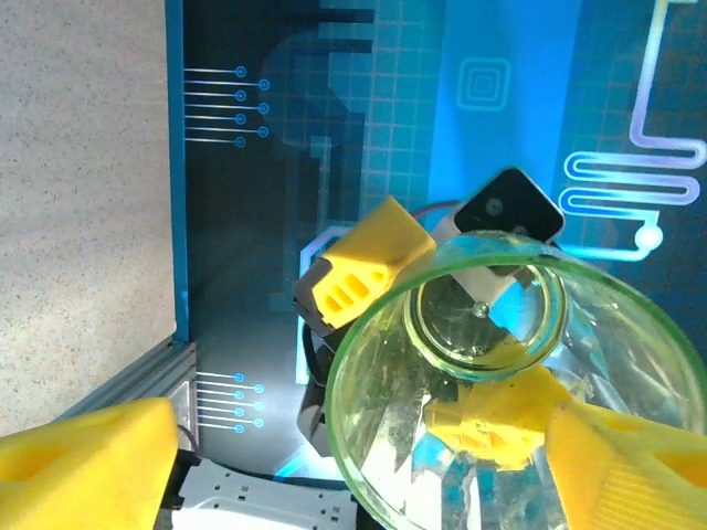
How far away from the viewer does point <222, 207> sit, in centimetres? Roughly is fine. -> approximately 74 cm
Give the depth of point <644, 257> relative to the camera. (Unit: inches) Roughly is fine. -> approximately 26 in
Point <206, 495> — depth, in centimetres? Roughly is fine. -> approximately 46 cm
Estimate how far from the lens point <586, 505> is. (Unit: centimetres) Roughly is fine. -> approximately 8 cm
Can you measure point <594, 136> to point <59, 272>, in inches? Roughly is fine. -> approximately 29 in
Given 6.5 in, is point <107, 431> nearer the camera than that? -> yes
